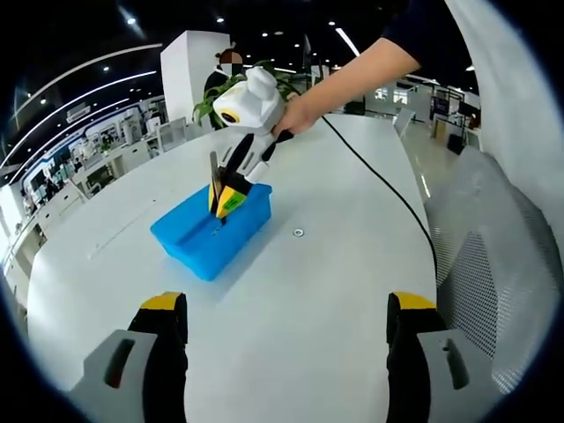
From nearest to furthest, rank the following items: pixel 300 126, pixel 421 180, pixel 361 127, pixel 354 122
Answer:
pixel 300 126, pixel 361 127, pixel 354 122, pixel 421 180

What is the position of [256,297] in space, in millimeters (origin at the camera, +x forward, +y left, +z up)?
(189, 32, -94)

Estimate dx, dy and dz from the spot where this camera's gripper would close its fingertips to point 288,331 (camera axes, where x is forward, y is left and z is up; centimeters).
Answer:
(3.8, 0.0, -5.8)

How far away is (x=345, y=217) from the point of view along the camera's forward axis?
0.293 meters

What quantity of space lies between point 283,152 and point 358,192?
0.324m

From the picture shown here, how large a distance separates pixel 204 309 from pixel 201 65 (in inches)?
138.12

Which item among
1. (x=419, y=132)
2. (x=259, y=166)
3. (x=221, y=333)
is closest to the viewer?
(x=221, y=333)

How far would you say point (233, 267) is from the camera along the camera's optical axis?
0.739 ft

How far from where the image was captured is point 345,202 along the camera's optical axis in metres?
0.327

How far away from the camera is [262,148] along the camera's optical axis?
225mm

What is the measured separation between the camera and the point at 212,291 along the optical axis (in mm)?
195

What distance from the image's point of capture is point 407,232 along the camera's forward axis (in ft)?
0.810

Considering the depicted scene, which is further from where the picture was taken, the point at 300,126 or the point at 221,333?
the point at 300,126

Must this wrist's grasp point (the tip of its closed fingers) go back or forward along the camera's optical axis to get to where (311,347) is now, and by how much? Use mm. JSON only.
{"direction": "forward", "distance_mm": 22}

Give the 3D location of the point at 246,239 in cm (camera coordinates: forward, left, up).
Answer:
(25.8, 5.6, -3.9)

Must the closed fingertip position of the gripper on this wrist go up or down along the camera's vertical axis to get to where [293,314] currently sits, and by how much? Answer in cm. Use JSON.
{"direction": "down", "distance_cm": 4.6}

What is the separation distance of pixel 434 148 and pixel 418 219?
14.922 ft

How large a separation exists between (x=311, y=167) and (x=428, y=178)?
8.205ft

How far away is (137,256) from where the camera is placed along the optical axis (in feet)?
0.781

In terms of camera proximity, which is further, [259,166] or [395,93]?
[395,93]

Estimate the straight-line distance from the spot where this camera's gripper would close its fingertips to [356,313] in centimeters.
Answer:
9.5

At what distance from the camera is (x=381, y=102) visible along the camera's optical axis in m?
4.478

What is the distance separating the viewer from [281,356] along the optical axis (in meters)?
0.132

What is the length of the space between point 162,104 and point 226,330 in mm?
6161

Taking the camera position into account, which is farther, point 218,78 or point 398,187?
point 218,78

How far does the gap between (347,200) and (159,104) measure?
6189mm

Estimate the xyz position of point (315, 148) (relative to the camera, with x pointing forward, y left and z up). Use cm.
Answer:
(60.5, -10.4, 21.7)
